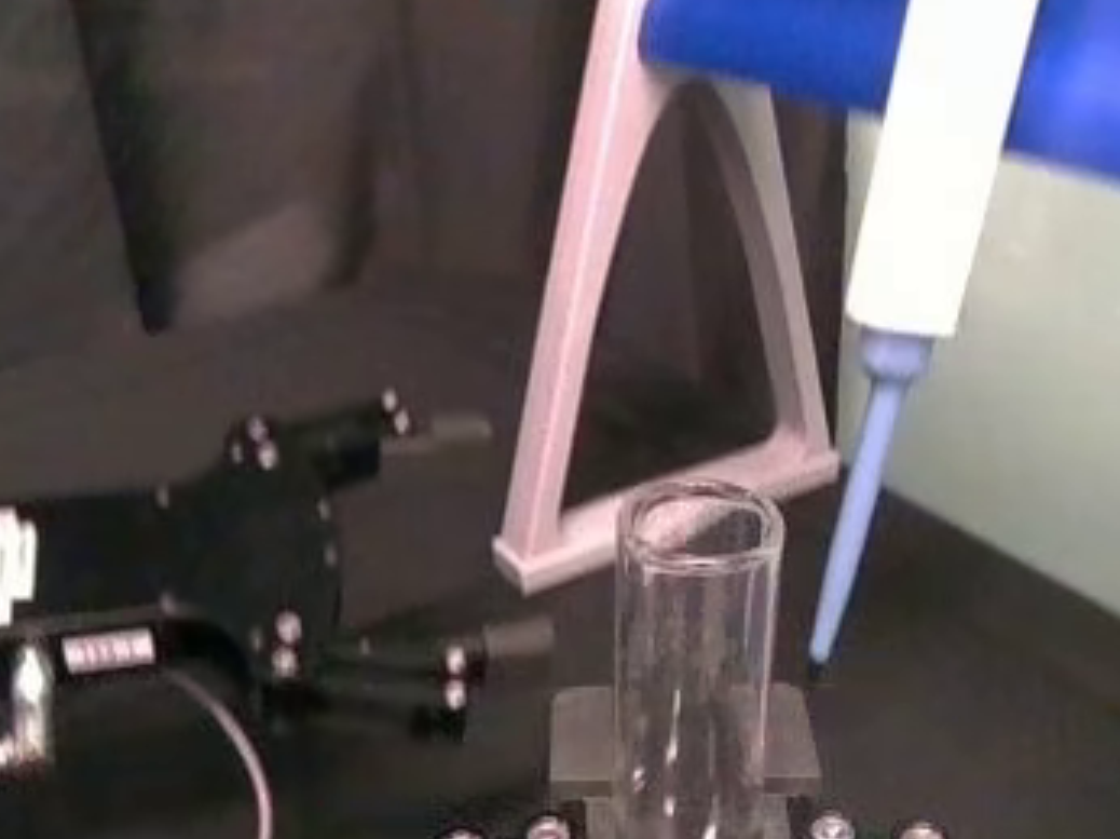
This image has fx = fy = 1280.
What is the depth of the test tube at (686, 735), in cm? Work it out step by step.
Physical size ~ 1.6 cm
Edges: (617, 733), (762, 738)
Size in pixels = sqrt((762 - 617)**2 + (738 - 733)**2) = 145 px
Depth = focal length * physical size / size in pixels = 1280 * 1.6 / 145 = 14.1 cm
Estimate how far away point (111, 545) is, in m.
0.327
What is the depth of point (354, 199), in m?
0.793
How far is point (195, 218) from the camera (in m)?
0.751
